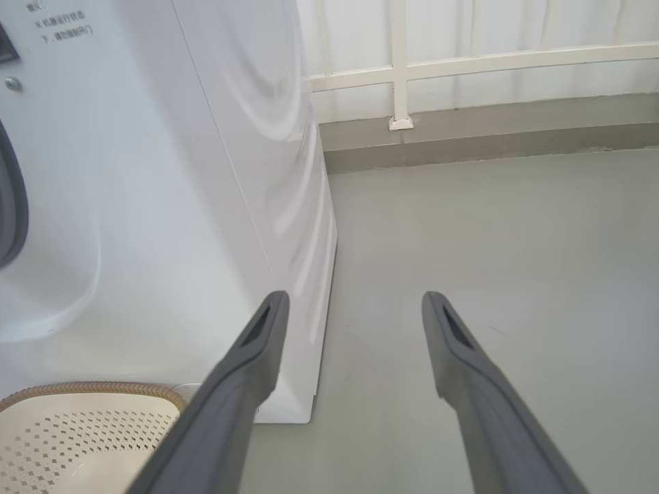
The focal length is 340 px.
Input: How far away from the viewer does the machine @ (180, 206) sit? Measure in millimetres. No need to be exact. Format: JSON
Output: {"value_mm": 222}
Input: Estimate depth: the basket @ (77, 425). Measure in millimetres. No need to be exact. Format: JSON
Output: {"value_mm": 429}
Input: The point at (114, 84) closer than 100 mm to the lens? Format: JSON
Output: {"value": false}
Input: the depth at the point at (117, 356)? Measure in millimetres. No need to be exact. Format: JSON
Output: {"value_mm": 354}
